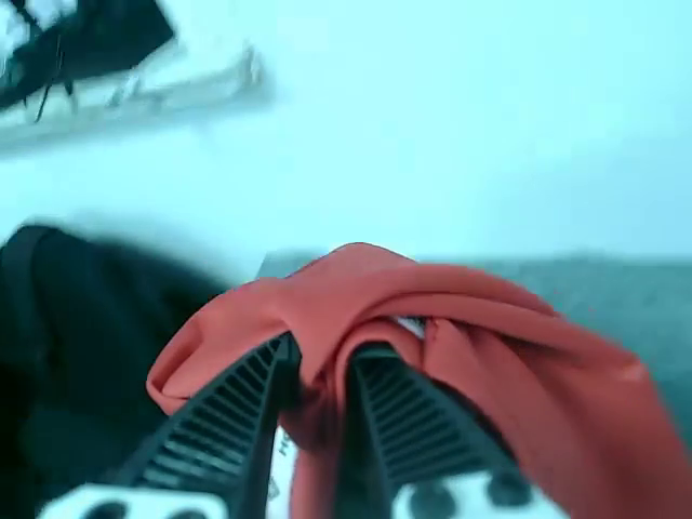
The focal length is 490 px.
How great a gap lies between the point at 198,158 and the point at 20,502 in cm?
70.3

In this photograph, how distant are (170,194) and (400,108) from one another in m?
0.355

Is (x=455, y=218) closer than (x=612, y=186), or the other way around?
(x=612, y=186)

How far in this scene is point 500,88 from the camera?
1.341ft

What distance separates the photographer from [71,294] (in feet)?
2.030

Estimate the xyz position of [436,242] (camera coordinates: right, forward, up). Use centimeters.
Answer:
(10.2, 53.6, 2.0)

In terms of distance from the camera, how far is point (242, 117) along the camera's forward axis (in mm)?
516

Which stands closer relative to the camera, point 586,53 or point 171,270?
point 586,53

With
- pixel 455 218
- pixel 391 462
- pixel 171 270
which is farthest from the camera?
pixel 171 270

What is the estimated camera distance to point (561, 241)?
476 mm

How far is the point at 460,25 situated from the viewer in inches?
15.07

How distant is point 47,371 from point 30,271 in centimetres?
20.9

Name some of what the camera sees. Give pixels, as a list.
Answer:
- red shirt (476, 346)

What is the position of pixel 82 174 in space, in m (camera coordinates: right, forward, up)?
(-0.369, 0.692, 0.121)

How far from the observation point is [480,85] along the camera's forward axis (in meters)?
0.411

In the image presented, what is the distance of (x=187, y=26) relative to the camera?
463 millimetres

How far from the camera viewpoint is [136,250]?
787mm
